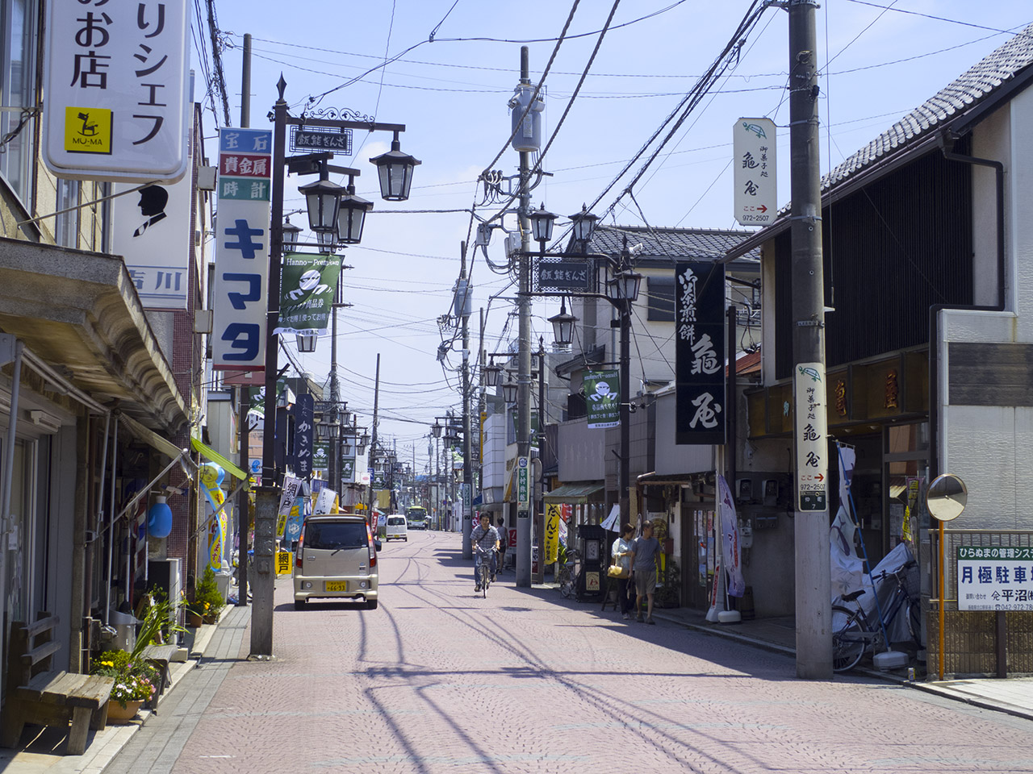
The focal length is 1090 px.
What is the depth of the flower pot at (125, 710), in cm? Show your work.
Endpoints: (108, 703), (143, 702)
Physical size ~ 33.1 cm
Size in the image = sqrt((143 - 108)**2 + (703 - 702)**2) = 35 px
Depth = focal length * physical size / size in the image = 1090 * 33.1 / 35 = 1030.8 cm
